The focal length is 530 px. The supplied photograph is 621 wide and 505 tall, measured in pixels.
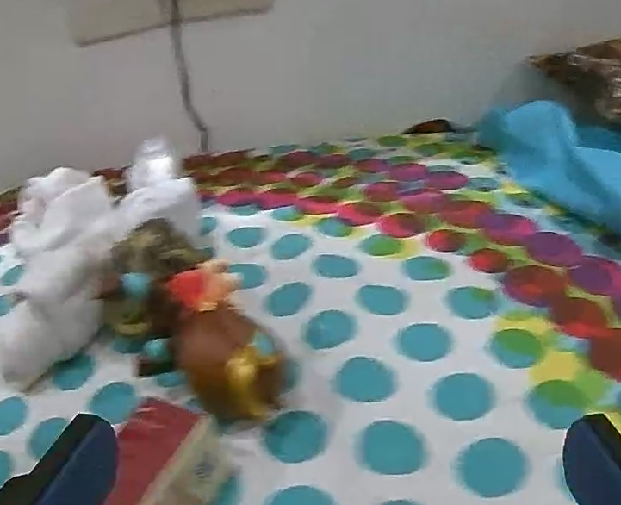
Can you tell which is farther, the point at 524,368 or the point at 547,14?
the point at 547,14

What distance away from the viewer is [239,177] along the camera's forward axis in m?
0.39

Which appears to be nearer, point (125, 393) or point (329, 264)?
point (125, 393)

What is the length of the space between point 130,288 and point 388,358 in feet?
0.35

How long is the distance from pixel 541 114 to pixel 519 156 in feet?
0.11

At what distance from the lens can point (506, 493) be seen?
0.493 feet

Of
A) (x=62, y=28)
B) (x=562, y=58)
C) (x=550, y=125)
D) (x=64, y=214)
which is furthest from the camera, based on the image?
(x=62, y=28)

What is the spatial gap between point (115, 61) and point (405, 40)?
239 millimetres

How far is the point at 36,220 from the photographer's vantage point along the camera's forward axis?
0.27 metres

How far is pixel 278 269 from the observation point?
11.00 inches

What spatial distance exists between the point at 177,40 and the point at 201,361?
1.022 ft

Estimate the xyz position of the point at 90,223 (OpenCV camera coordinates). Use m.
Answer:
(-0.123, -0.016, 0.277)

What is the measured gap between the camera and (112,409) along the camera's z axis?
0.672 ft

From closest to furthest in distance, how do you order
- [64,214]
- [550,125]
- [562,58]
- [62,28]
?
[64,214], [550,125], [562,58], [62,28]

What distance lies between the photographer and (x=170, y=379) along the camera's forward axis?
0.22 meters

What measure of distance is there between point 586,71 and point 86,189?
337 mm

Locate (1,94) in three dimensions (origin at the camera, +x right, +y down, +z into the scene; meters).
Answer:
(-0.288, -0.147, 0.417)

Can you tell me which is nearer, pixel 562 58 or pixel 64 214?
pixel 64 214

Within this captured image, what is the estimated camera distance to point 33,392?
0.716 feet

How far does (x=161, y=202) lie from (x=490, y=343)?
17.5cm

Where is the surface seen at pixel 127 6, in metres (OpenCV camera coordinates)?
(-0.149, -0.198, 0.377)

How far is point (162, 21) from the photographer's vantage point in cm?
38.5

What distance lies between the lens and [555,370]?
19.2cm
